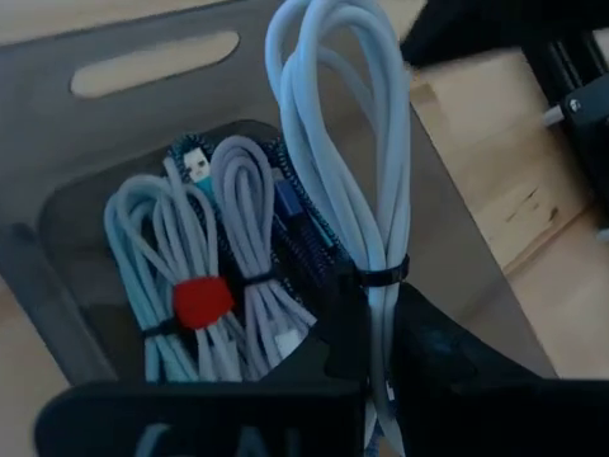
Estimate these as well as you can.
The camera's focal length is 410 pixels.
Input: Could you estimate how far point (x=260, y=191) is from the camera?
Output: 7 in
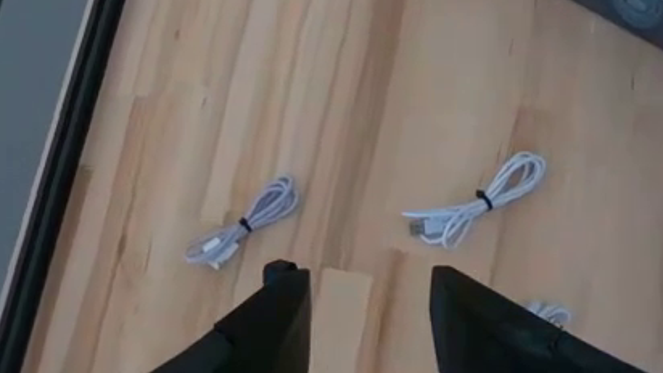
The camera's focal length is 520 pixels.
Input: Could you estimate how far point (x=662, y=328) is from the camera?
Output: 16 in
